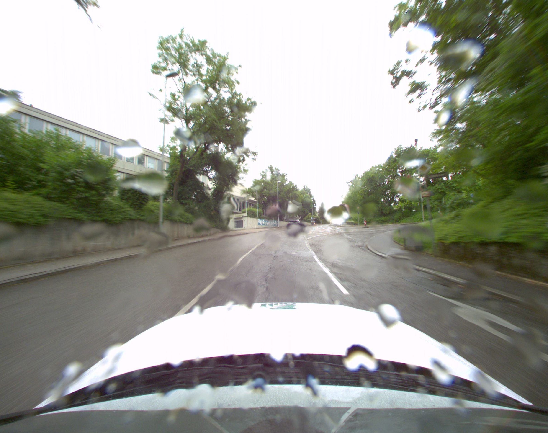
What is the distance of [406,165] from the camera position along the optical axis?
4238cm

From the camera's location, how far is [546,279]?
4878mm

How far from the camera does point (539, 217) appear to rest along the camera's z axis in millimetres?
5913

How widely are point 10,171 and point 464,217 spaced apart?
24262mm

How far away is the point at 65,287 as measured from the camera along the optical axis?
17.0 feet

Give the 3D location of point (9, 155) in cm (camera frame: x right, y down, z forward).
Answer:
(-1428, -324, 1205)

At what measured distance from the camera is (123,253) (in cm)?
975

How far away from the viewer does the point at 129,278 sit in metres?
5.93

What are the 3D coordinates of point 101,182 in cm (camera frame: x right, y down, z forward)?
(-801, -156, 1032)

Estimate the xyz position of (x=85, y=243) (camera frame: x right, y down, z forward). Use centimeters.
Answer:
(-814, 115, 957)

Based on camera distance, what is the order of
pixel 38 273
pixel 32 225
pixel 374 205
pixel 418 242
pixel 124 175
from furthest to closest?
pixel 374 205 > pixel 124 175 > pixel 418 242 > pixel 32 225 > pixel 38 273

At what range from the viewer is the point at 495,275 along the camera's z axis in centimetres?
575

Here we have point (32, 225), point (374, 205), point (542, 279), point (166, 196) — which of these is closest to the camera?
point (542, 279)

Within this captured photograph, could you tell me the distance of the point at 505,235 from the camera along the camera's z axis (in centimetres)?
583

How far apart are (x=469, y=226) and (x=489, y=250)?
1502mm

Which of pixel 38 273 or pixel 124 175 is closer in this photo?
pixel 38 273

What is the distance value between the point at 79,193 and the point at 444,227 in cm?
1575

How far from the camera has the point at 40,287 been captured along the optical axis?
5.15 m

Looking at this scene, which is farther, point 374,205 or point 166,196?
point 374,205

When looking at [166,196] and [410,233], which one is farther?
[166,196]

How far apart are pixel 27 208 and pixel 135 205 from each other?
5.48 meters

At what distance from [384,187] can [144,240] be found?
3699 cm

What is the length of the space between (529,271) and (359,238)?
11348 mm
